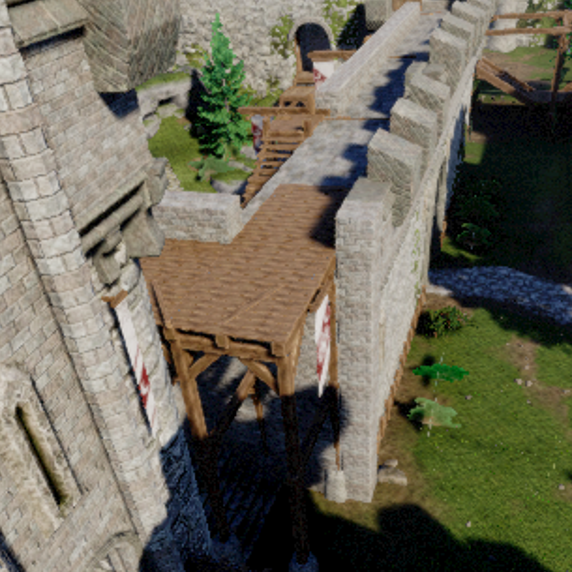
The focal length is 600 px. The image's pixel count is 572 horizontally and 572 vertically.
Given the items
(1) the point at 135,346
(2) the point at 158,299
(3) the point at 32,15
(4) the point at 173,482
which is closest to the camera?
(3) the point at 32,15

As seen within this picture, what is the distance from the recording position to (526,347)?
2772 centimetres

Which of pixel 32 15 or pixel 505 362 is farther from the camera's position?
pixel 505 362

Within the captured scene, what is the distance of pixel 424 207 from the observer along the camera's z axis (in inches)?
1077

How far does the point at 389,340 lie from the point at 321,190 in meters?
6.95

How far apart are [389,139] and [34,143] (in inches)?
475

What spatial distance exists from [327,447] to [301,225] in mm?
7551

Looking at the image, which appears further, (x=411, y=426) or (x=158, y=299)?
(x=411, y=426)

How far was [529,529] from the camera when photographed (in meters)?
19.2

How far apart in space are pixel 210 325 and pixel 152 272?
3183mm

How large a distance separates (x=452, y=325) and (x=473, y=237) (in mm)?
9582

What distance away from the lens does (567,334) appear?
28.3m

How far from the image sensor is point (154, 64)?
8266 millimetres

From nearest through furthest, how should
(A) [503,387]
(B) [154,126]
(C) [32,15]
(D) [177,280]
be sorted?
(C) [32,15]
(D) [177,280]
(A) [503,387]
(B) [154,126]

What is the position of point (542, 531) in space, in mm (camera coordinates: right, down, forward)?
(8410, 8132, 19072)

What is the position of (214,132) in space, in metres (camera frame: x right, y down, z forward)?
(-4.64, -9.52, 39.98)

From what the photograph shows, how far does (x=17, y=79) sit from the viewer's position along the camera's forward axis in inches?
255

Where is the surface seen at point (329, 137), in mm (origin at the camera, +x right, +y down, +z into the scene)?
(1583, -5387, 23676)

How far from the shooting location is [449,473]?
70.4 feet

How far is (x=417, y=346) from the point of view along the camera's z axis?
2827 centimetres

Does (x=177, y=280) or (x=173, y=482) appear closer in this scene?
(x=173, y=482)

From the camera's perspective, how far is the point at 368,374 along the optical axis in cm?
1754

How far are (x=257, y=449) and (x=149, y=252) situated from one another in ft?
43.1
